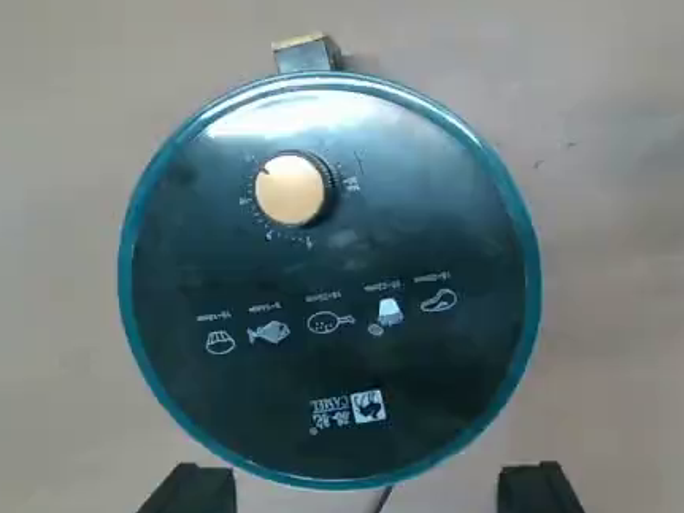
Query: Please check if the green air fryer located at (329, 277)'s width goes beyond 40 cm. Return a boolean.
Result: False
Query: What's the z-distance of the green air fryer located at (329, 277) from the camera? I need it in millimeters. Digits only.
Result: 297
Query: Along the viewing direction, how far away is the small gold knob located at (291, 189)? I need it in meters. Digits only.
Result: 0.271
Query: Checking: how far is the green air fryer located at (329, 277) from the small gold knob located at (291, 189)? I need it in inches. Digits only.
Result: 1.9
